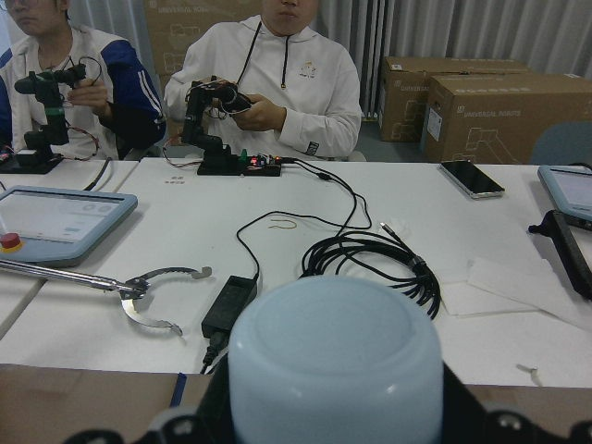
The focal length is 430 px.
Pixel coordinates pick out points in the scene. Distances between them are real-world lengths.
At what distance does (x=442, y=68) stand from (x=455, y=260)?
2290 millimetres

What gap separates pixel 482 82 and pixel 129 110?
2.013 metres

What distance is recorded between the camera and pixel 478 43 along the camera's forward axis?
9.603 feet

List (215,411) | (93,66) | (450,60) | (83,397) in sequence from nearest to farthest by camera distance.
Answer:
(215,411)
(83,397)
(93,66)
(450,60)

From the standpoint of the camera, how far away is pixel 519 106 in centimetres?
234.9

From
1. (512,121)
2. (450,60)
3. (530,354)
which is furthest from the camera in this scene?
(450,60)

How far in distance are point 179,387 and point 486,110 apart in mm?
2344

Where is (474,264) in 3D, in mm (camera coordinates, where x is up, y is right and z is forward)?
(-78, 301, 742)

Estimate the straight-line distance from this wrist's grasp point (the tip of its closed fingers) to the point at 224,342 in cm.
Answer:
45.1

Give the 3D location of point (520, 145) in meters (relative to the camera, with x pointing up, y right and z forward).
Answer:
(0.427, 1.269, 2.474)

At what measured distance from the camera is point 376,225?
2.757 feet

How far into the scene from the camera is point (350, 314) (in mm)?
122

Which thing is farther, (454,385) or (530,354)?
(530,354)

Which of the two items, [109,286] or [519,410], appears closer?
[519,410]

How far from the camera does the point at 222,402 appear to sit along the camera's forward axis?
122 mm

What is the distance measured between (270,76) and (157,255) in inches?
28.20

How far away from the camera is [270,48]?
1276mm

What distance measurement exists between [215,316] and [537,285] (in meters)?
0.516

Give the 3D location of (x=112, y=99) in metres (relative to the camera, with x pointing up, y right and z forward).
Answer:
(0.368, -0.579, 1.310)

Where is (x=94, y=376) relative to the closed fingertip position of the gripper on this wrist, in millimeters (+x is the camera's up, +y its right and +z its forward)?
(-111, -237, 307)

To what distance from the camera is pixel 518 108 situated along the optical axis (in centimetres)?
235.6

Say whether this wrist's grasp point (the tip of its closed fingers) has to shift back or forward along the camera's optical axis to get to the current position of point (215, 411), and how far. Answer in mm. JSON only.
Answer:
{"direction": "back", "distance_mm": 43}

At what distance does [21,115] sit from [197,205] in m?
0.860

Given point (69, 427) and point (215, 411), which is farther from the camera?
point (69, 427)

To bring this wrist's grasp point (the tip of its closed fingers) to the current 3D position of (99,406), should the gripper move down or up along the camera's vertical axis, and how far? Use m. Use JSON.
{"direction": "down", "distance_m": 0.132}

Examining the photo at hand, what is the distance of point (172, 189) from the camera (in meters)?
0.953

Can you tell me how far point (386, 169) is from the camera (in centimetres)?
103.4
